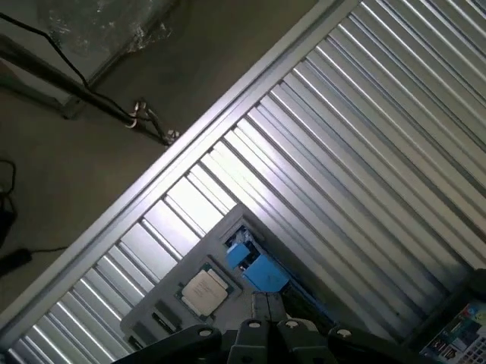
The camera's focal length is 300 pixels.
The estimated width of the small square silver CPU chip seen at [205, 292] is 2.0 inches.
